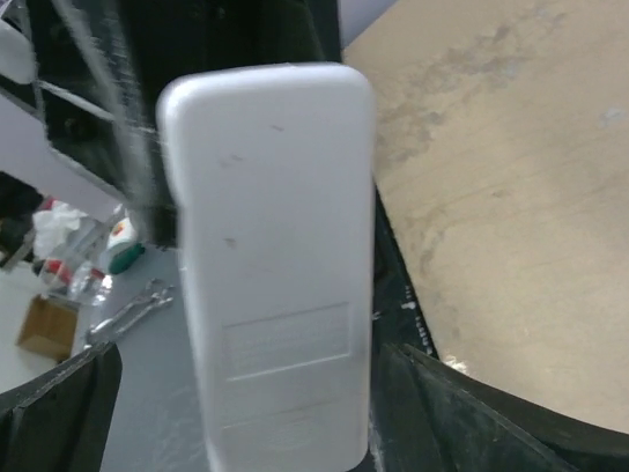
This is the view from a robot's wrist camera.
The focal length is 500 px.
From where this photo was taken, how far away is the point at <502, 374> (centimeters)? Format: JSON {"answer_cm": 34.6}
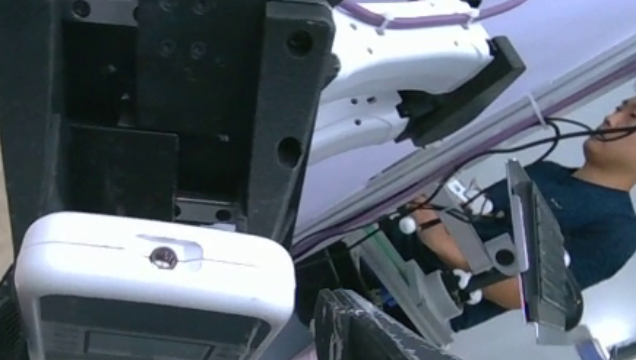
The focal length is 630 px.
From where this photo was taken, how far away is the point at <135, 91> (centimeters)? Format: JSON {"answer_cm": 21.2}
